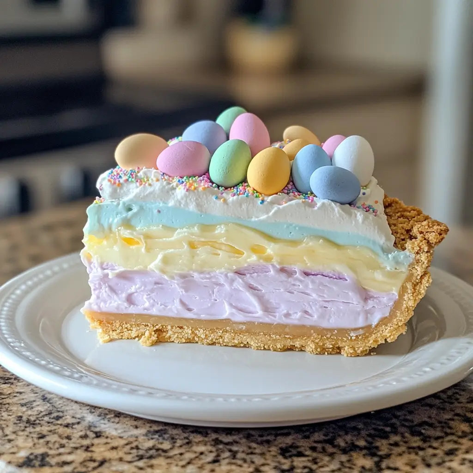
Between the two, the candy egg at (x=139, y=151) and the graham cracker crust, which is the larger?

the graham cracker crust

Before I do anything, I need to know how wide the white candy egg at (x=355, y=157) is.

1.5 centimetres

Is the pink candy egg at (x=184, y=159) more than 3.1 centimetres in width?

no

